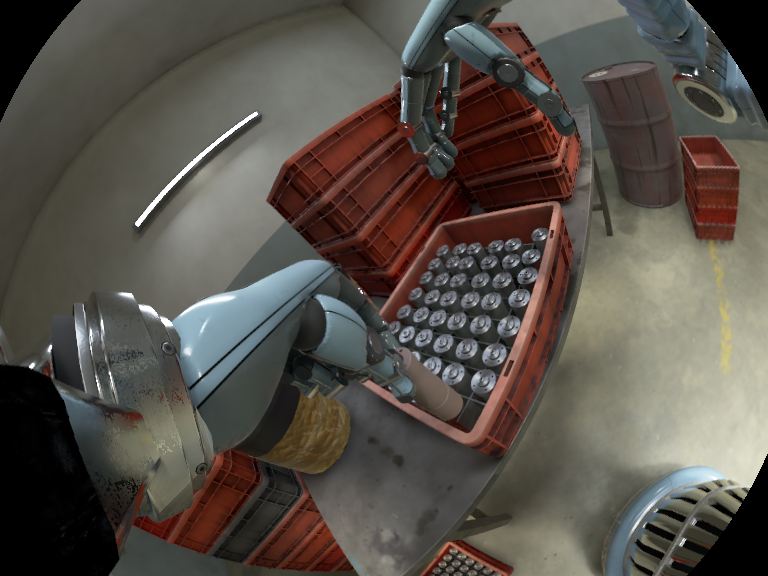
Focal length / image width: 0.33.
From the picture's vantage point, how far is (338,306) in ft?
0.38

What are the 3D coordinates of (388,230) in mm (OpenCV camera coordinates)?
(11, -137, 589)

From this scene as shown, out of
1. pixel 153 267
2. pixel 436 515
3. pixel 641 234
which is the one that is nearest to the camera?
pixel 436 515

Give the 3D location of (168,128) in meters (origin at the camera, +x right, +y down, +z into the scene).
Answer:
(-1.570, -1.162, 1.084)

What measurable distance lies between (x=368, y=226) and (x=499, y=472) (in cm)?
52.6

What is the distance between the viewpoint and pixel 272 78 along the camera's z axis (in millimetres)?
1441

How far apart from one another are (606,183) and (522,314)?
2102mm

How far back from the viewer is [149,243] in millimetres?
1147

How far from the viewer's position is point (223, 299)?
0.07 m

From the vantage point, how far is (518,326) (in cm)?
28.6

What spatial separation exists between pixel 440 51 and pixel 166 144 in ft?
6.76

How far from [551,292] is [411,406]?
0.787 feet

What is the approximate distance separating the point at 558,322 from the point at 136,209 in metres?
2.17

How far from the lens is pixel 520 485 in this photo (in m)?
0.70

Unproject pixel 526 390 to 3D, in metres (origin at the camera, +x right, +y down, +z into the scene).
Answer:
(0.190, 0.136, 0.279)

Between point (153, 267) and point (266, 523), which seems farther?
point (153, 267)

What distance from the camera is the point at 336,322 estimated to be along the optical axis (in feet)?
0.36

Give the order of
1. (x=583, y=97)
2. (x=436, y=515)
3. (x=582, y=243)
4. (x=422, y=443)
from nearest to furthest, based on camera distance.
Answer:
(x=436, y=515), (x=422, y=443), (x=582, y=243), (x=583, y=97)

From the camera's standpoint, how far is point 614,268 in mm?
993

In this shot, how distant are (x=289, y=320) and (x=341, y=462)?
1.589 ft

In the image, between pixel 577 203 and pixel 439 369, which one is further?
pixel 577 203

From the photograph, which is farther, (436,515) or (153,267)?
(153,267)

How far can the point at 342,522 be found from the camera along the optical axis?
310 mm
